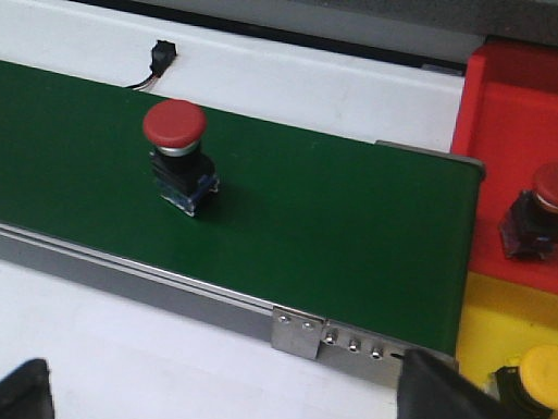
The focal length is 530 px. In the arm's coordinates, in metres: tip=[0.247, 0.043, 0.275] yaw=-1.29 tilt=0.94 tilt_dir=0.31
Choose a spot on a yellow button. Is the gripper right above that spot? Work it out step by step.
Yellow button: pixel (533, 385)
Spot straight below the gripper: below the picture
Offset right in the picture ≈ 0.156 m
Offset up in the picture ≈ 0.059 m
Picture right, in the arm's axes = (cos(yaw), sin(yaw)) = (cos(-1.29), sin(-1.29)) = (0.277, -0.961)
Picture up, in the arm's axes = (-sin(yaw), cos(yaw)) = (0.961, 0.277)
Move = offset right × picture right + offset up × picture up = 0.156 × (0.277, -0.961) + 0.059 × (0.961, 0.277) = (0.100, -0.134) m
Goal = tip + move = (0.247, 0.043) + (0.100, -0.134) = (0.347, -0.091) m
Length of the move = √(0.100² + (-0.134)²) = 0.167 m
Lined up (within 0.02 m)? 0.167 ≥ 0.02, so no
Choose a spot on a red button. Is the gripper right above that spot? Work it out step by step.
Red button: pixel (537, 210)
Spot straight below the gripper: below the picture
Offset right in the picture ≈ 0.203 m
Offset up in the picture ≈ 0.184 m
Picture right, in the arm's axes = (cos(yaw), sin(yaw)) = (cos(-1.29), sin(-1.29)) = (0.277, -0.961)
Picture up, in the arm's axes = (-sin(yaw), cos(yaw)) = (0.961, 0.277)
Move = offset right × picture right + offset up × picture up = 0.203 × (0.277, -0.961) + 0.184 × (0.961, 0.277) = (0.233, -0.144) m
Goal = tip + move = (0.247, 0.043) + (0.233, -0.144) = (0.480, -0.101) m
Length of the move = √(0.233² + (-0.144)²) = 0.274 m
Lined up (within 0.02 m)? 0.274 ≥ 0.02, so no
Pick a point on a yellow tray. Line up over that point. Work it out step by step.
Yellow tray: pixel (483, 327)
Spot straight below the gripper: below the picture
Offset right in the picture ≈ 0.170 m
Offset up in the picture ≈ 0.126 m
Picture right, in the arm's axes = (cos(yaw), sin(yaw)) = (cos(-1.29), sin(-1.29)) = (0.277, -0.961)
Picture up, in the arm's axes = (-sin(yaw), cos(yaw)) = (0.961, 0.277)
Move = offset right × picture right + offset up × picture up = 0.170 × (0.277, -0.961) + 0.126 × (0.961, 0.277) = (0.168, -0.128) m
Goal = tip + move = (0.247, 0.043) + (0.168, -0.128) = (0.415, -0.085) m
Length of the move = √(0.168² + (-0.128)²) = 0.211 m
Lined up already (within 0.02 m)? 0.211 ≥ 0.02, so no
